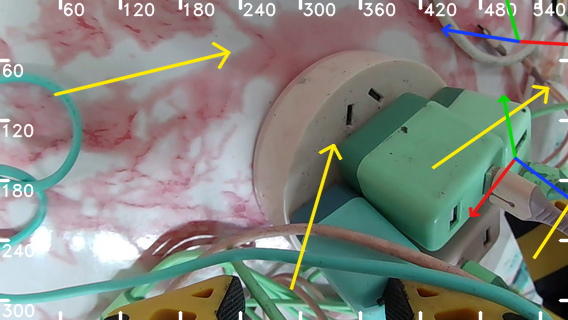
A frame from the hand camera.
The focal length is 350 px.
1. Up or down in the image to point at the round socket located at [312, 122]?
up
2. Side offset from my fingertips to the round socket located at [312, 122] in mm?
7 right
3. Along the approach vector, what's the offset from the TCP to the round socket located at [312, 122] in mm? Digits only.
44
